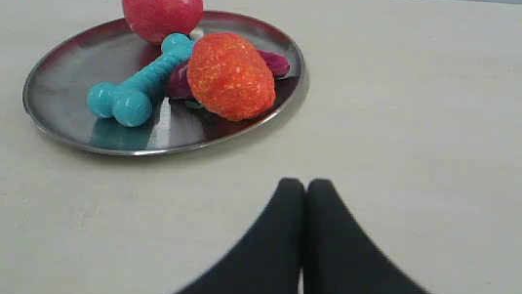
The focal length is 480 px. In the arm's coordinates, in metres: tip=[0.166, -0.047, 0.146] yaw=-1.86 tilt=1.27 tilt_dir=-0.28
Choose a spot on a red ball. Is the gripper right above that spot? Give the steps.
Red ball: pixel (161, 4)
Going straight down, the gripper lands: below the picture
Offset right in the picture ~ -0.141 m
Offset up in the picture ~ 0.383 m
Picture right, in the arm's axes = (cos(yaw), sin(yaw)) = (cos(-1.86), sin(-1.86)) = (-0.285, -0.958)
Picture up, in the arm's axes = (-sin(yaw), cos(yaw)) = (0.958, -0.285)
Move = offset right * picture right + offset up * picture up = -0.141 * (-0.285, -0.958) + 0.383 * (0.958, -0.285) = (0.407, 0.026) m
New position = tip + move = (0.166, -0.047) + (0.407, 0.026) = (0.573, -0.021) m
Length of the move = sqrt(0.407**2 + 0.026**2) = 0.408 m
Lined up (within 0.02 m)? 0.408 >= 0.02, so no
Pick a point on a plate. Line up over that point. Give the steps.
Plate: pixel (57, 78)
Going straight down, the gripper lands: below the picture
Offset right in the picture ~ -0.234 m
Offset up in the picture ~ 0.309 m
Picture right, in the arm's axes = (cos(yaw), sin(yaw)) = (cos(-1.86), sin(-1.86)) = (-0.285, -0.958)
Picture up, in the arm's axes = (-sin(yaw), cos(yaw)) = (0.958, -0.285)
Move = offset right * picture right + offset up * picture up = -0.234 * (-0.285, -0.958) + 0.309 * (0.958, -0.285) = (0.363, 0.136) m
New position = tip + move = (0.166, -0.047) + (0.363, 0.136) = (0.529, 0.089) m
Length of the move = sqrt(0.363**2 + 0.136**2) = 0.388 m
Lined up already (within 0.02 m)? 0.388 >= 0.02, so no
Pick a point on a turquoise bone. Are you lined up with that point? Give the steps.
Turquoise bone: pixel (140, 85)
Going straight down, the gripper lands: below the picture
Offset right in the picture ~ -0.142 m
Offset up in the picture ~ 0.276 m
Picture right, in the arm's axes = (cos(yaw), sin(yaw)) = (cos(-1.86), sin(-1.86)) = (-0.285, -0.958)
Picture up, in the arm's axes = (-sin(yaw), cos(yaw)) = (0.958, -0.285)
Move = offset right * picture right + offset up * picture up = -0.142 * (-0.285, -0.958) + 0.276 * (0.958, -0.285) = (0.305, 0.057) m
New position = tip + move = (0.166, -0.047) + (0.305, 0.057) = (0.471, 0.010) m
Length of the move = sqrt(0.305**2 + 0.057**2) = 0.310 m
Lined up (within 0.02 m)? 0.310 >= 0.02, so no
